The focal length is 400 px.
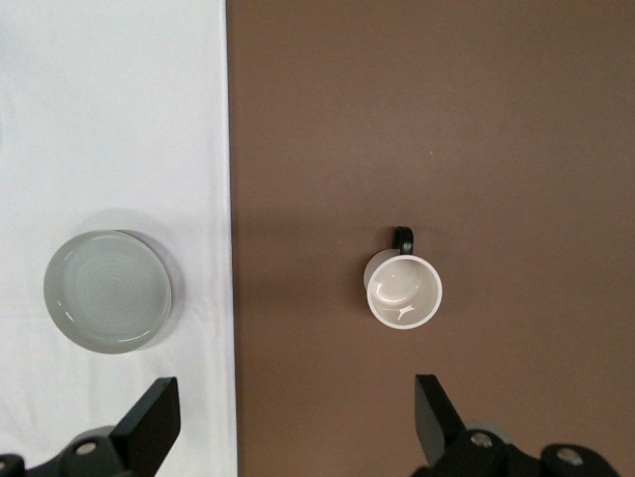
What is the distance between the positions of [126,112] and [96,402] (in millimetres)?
441

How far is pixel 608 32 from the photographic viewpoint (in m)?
0.531

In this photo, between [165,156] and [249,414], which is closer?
[165,156]

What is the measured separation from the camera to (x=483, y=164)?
559 mm

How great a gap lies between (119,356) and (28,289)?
0.166 metres

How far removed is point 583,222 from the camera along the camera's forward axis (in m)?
0.566

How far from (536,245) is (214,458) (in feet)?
1.925

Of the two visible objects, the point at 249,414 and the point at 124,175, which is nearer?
the point at 124,175

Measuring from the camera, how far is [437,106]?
0.550 metres

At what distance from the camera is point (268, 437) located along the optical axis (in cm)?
62.4

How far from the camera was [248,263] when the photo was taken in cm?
58.6

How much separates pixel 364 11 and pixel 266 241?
34.1 centimetres

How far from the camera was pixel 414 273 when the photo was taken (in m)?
0.564

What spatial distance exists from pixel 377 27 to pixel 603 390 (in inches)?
24.84

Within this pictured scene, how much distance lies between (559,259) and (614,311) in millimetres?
118

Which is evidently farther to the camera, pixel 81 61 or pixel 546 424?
pixel 546 424

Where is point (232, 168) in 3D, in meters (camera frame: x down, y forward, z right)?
(-0.099, 0.568, -0.120)

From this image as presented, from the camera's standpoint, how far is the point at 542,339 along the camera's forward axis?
592 millimetres

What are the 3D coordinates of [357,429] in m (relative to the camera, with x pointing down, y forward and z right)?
(0.296, 0.619, 0.063)

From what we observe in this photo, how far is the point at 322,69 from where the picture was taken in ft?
1.793

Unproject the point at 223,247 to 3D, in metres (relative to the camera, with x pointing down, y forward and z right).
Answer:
(0.013, 0.582, -0.136)
